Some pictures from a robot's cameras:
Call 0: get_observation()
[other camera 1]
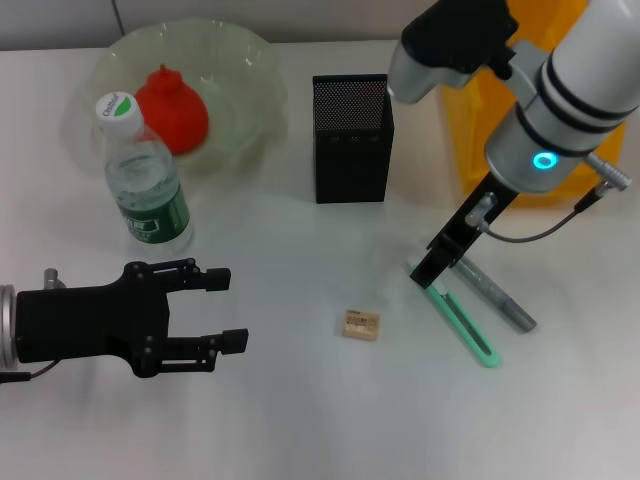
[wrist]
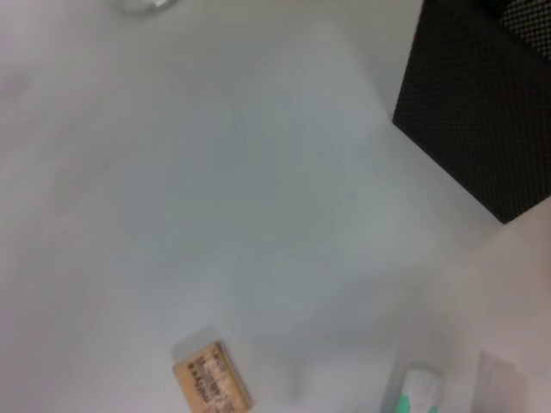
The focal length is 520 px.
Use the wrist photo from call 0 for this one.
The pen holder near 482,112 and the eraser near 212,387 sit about 15 centimeters from each other.
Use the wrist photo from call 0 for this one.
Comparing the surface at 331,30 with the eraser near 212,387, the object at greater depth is the surface at 331,30.
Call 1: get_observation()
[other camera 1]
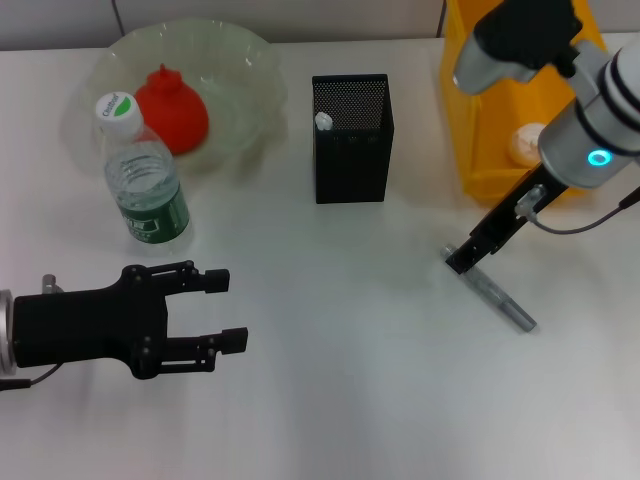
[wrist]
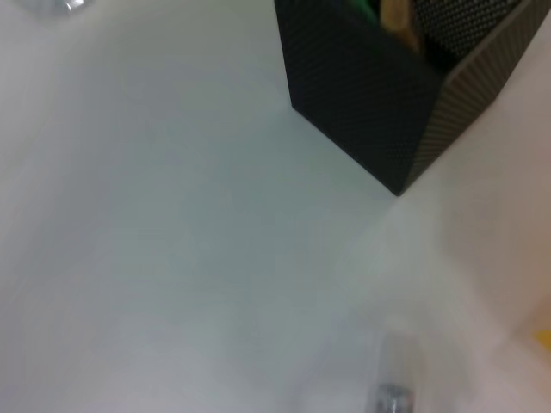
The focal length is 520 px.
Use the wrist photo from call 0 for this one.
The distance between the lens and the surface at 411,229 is 24 centimeters.
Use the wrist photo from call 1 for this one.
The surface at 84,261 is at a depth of 24 centimeters.
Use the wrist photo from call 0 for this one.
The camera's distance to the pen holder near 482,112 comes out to 18 centimeters.
